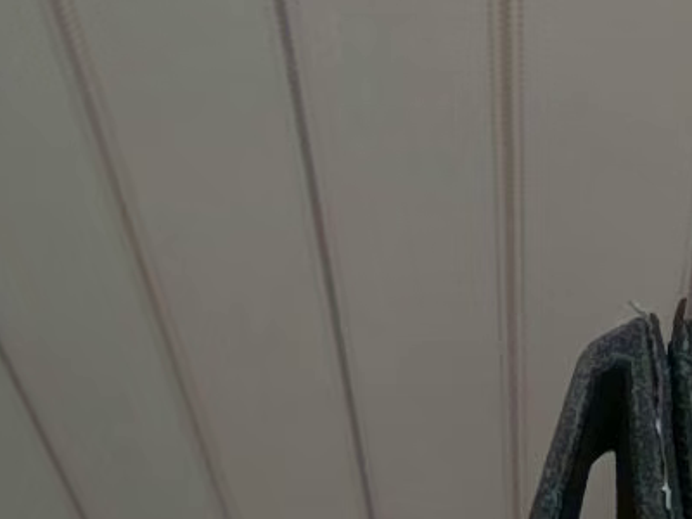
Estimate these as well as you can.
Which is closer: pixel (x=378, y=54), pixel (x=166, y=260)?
Pixel (x=378, y=54)
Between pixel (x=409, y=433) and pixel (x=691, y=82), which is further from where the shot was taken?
Pixel (x=409, y=433)
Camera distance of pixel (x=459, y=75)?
25.9 inches
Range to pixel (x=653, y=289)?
29.0 inches
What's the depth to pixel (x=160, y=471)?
36.7 inches
